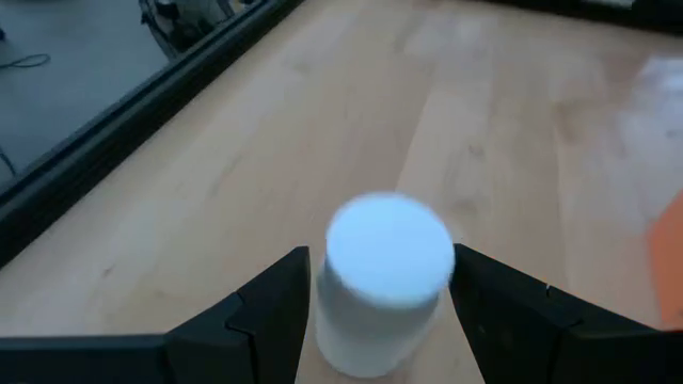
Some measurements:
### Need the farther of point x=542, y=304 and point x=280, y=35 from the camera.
point x=280, y=35

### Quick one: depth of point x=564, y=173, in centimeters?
~21.7 centimeters

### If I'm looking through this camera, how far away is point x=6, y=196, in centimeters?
~16.6 centimeters

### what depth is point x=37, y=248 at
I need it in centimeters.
~16.6 centimeters

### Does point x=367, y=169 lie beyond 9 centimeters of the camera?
yes

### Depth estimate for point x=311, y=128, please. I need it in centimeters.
~23.3 centimeters

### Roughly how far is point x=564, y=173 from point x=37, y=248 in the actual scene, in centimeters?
~29.5 centimeters

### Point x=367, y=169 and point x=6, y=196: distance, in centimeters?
~18.4 centimeters

